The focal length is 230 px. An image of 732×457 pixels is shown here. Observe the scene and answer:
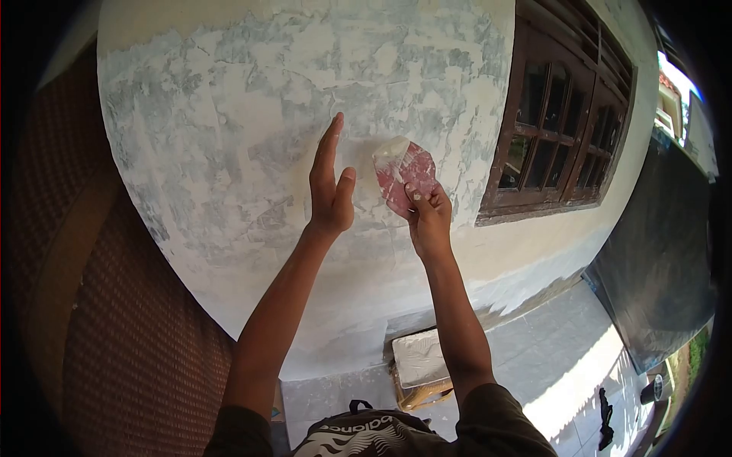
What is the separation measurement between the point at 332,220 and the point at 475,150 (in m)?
0.406

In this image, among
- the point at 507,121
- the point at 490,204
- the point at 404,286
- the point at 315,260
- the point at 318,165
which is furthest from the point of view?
the point at 404,286

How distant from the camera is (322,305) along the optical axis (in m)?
0.769

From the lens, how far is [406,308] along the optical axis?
0.921m

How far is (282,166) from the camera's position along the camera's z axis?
42.1 centimetres

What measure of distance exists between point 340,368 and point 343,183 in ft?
4.580

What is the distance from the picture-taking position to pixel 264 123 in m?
0.355

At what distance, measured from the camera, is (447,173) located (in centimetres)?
52.3

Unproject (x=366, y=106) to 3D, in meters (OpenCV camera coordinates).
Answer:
(0.002, -0.233, 0.380)

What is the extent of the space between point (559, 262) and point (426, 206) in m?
1.412

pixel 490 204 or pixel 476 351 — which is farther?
pixel 490 204

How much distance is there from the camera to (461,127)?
0.446 meters

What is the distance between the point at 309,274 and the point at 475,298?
3.193 feet

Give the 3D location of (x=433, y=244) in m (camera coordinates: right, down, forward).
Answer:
(0.099, 0.015, 0.335)

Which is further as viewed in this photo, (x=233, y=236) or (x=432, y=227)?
(x=233, y=236)

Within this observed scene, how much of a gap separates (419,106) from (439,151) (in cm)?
11.8

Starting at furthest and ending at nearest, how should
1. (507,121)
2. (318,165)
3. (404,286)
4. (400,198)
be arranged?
(404,286), (507,121), (400,198), (318,165)

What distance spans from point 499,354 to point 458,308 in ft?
5.213

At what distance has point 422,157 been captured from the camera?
0.354 meters

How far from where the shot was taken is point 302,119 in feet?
1.210

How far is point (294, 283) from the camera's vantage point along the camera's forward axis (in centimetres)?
30.1

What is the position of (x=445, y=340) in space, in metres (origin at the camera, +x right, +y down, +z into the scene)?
(0.136, 0.181, 0.354)

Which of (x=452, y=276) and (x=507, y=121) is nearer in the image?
(x=452, y=276)
